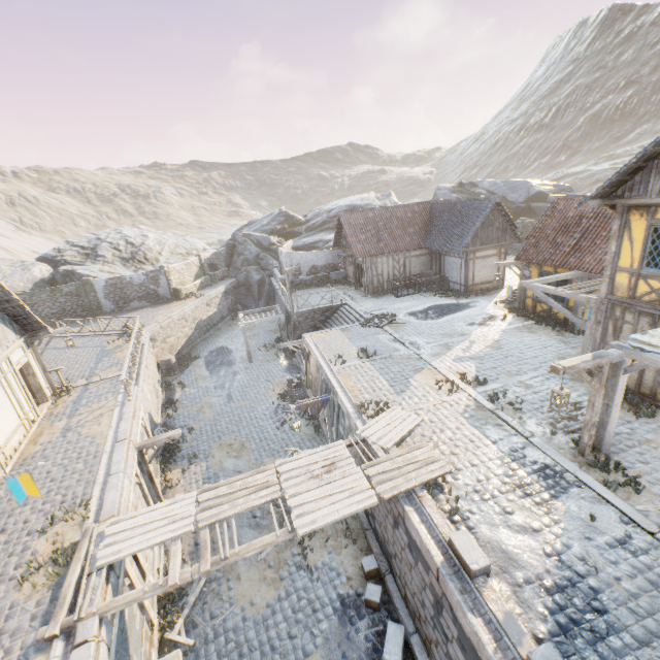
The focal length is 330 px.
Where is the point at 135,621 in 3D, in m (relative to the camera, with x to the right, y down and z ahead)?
(-4.66, 6.99, 7.91)

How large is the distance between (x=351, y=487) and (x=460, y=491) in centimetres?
268

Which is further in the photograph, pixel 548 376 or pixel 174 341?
pixel 174 341

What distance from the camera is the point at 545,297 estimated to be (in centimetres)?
1314

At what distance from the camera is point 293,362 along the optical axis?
23.2 metres

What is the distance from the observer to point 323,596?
364 inches

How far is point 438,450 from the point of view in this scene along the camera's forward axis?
9.45 metres

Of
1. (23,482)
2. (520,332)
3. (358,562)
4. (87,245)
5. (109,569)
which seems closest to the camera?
(23,482)

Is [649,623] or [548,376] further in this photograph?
[548,376]

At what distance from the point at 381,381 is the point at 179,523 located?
824cm

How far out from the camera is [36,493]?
14.1ft

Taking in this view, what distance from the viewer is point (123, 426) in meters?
12.1

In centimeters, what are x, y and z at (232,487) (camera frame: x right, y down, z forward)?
(-257, 414, 870)

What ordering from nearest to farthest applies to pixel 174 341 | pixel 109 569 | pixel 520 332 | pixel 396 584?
pixel 109 569, pixel 396 584, pixel 520 332, pixel 174 341

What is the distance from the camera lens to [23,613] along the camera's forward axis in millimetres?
6609

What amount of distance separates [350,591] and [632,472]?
7.93m

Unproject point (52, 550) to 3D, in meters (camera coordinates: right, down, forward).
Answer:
(-6.53, 5.18, 7.76)

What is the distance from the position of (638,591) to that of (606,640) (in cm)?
122

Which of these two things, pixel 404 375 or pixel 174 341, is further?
pixel 174 341

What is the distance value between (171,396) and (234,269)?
20751 millimetres

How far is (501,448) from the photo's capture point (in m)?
9.25

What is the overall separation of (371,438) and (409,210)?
69.7 ft

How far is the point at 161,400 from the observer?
66.0 ft
